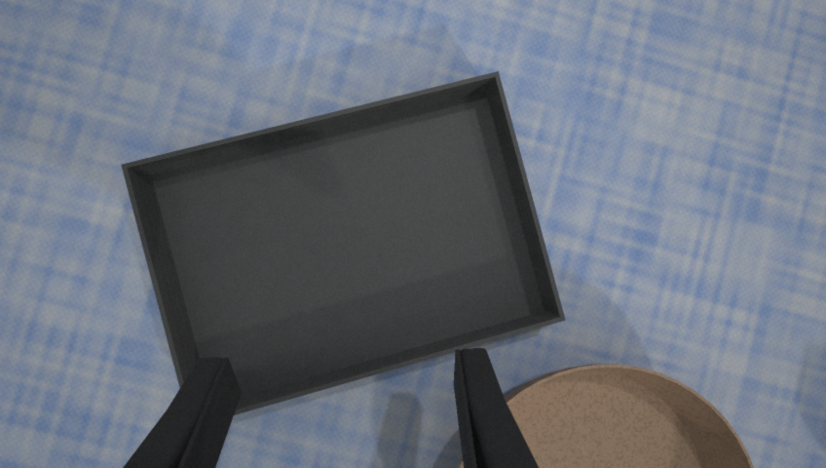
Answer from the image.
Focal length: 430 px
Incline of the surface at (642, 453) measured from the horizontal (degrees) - 0°
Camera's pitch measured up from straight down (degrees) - 3°
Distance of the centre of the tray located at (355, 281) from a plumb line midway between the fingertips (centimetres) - 3.6 centimetres
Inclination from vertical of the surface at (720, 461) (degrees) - 21°
